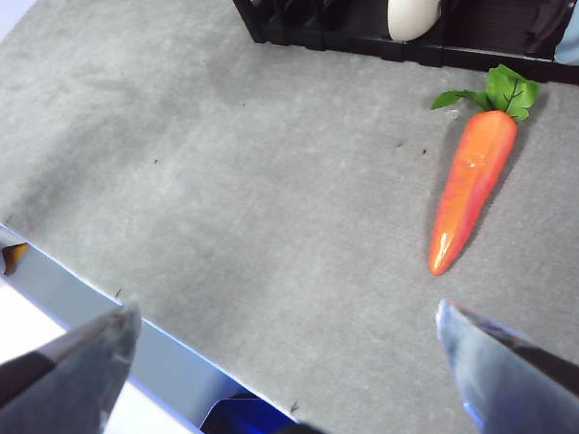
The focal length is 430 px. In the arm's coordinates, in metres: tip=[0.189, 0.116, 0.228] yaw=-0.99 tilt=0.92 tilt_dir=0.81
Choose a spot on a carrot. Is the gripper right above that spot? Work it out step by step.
Carrot: at (473, 187)
Going straight down, the gripper lands at: (376, 406)
Offset right in the image ~ 0.093 m
Offset up in the image ~ 0.152 m
Image right, in the arm's axes = (cos(yaw), sin(yaw)) = (cos(-0.99), sin(-0.99)) = (0.549, -0.836)
Image up, in the arm's axes = (-sin(yaw), cos(yaw)) = (0.836, 0.549)
Move = offset right * image right + offset up * image up = 0.093 * (0.549, -0.836) + 0.152 * (0.836, 0.549) = (0.178, 0.006) m
Goal = tip + move = (0.189, 0.116) + (0.178, 0.006) = (0.367, 0.122) m
Distance to move = sqrt(0.178**2 + 0.006**2) = 0.178 m
Lined up (within 0.02 m)? 0.178 >= 0.02, so no
